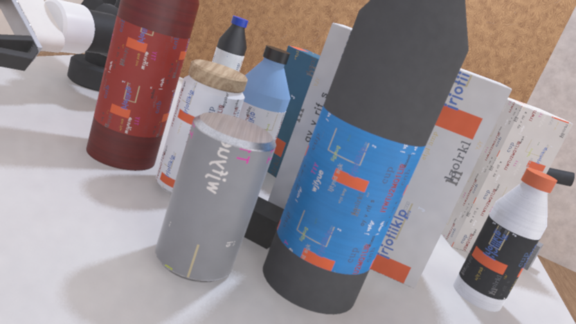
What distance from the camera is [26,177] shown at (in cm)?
45.7

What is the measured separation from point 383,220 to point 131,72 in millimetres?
289

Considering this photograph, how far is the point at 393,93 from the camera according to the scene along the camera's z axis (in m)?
0.357

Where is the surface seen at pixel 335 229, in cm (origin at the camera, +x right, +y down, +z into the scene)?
(3.7, 5.2, 39.1)

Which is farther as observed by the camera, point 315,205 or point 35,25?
point 35,25

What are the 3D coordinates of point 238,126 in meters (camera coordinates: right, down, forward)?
(-0.038, -0.027, 0.389)

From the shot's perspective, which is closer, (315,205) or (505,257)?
(315,205)

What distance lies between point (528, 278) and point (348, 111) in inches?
16.72

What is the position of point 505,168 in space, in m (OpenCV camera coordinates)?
(0.269, 0.008, 0.626)

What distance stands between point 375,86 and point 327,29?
3.121ft

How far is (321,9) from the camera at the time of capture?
1.261 meters

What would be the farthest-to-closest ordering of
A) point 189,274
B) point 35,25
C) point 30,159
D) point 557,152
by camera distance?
point 557,152 > point 35,25 > point 30,159 > point 189,274

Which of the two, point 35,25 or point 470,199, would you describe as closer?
point 35,25

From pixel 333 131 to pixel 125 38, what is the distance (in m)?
0.247

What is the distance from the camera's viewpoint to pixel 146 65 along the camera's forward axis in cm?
50.5

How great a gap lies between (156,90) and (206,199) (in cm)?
19.6

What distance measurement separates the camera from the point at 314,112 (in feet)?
1.630

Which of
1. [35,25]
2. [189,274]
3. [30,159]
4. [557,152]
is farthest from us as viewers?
[557,152]

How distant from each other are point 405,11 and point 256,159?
14.7 cm

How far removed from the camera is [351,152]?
37.4cm

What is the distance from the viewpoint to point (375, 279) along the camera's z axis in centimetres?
50.4

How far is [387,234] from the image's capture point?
50.7 cm

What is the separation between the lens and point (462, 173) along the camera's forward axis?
1.560 ft
